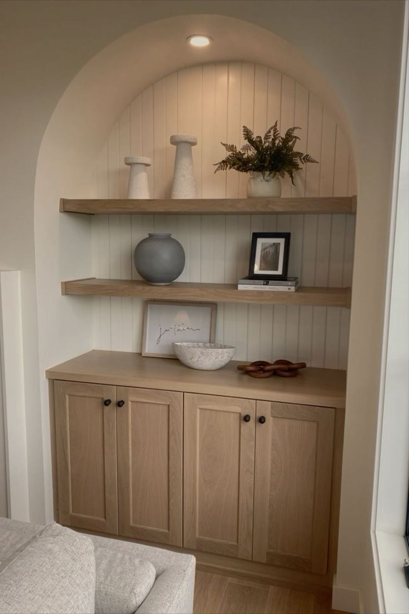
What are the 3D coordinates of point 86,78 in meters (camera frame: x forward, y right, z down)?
(2.24, -0.52, -1.02)

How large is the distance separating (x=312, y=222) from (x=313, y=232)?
1.9 inches

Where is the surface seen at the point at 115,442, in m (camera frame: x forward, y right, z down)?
(2.39, -0.42, 0.64)

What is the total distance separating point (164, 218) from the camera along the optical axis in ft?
8.71

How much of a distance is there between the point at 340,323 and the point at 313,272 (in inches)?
11.1

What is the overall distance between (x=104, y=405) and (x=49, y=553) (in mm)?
1336

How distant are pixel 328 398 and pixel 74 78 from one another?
1748 millimetres

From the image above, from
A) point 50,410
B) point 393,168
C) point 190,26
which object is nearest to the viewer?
point 393,168

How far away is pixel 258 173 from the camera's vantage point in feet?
7.41

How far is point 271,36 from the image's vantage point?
2004 millimetres

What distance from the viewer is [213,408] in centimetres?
224

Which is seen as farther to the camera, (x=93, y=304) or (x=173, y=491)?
(x=93, y=304)

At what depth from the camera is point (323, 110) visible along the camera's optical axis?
2.34m

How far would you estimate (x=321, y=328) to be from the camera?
8.14 feet

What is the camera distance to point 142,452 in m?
2.36

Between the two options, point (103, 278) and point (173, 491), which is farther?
point (103, 278)

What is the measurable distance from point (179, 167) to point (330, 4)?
0.92 meters

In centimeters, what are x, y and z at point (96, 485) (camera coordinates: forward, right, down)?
(246, -52, 87)

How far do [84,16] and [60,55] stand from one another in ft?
0.62

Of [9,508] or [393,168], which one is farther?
[9,508]

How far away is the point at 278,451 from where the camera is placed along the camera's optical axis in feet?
7.17

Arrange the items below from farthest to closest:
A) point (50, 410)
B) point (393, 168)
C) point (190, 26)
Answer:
1. point (50, 410)
2. point (190, 26)
3. point (393, 168)

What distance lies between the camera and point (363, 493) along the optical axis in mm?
2039
